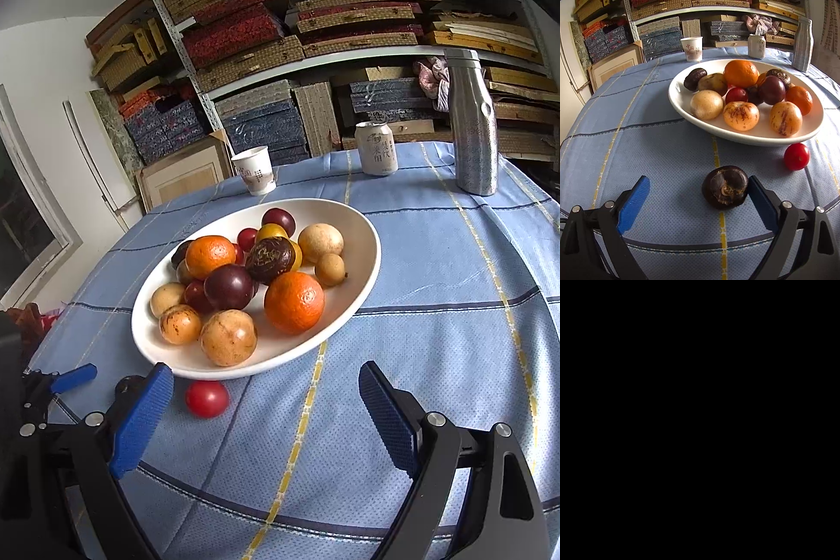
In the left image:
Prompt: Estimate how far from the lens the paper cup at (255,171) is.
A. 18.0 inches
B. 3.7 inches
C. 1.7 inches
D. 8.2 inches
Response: A

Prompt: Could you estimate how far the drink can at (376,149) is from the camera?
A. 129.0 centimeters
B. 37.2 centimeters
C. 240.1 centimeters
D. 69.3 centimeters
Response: B

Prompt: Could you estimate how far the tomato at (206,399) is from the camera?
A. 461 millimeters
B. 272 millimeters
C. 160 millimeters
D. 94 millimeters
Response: C

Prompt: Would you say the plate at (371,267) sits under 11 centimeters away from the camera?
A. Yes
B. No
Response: B

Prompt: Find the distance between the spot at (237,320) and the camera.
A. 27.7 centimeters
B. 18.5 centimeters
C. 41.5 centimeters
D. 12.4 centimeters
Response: B

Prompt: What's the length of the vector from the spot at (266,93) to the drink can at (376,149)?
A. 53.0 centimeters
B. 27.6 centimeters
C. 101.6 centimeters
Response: C

